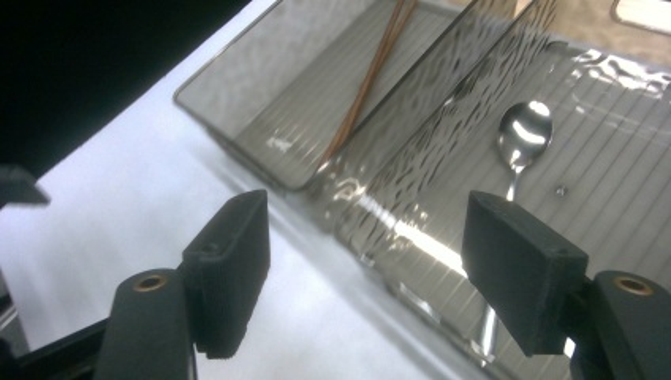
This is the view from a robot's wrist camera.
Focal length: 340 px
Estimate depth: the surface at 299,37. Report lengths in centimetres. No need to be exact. Depth: 33 centimetres.
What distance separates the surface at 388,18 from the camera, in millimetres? Around 359 millimetres.
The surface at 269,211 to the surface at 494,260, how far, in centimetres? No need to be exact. It comes to 23 centimetres.
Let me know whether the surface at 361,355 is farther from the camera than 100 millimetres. yes
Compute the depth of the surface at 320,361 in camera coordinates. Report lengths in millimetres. The surface at 320,361 sits about 225 millimetres away.
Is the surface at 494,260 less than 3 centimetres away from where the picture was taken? no
